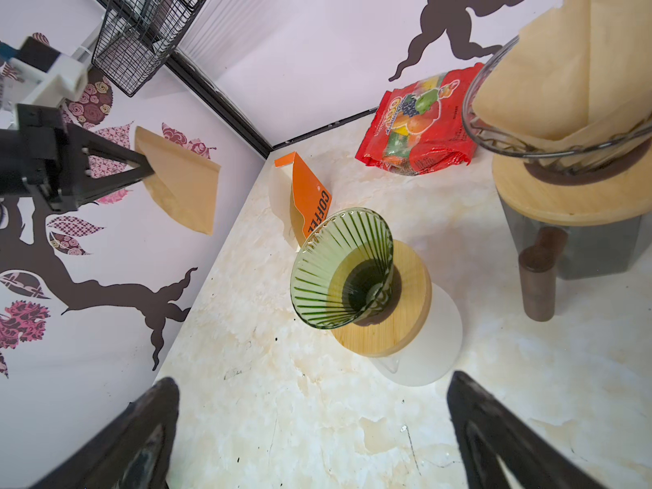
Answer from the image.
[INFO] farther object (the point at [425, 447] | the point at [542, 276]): the point at [425, 447]
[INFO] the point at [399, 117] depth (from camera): 415 mm
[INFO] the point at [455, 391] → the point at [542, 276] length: 131 mm
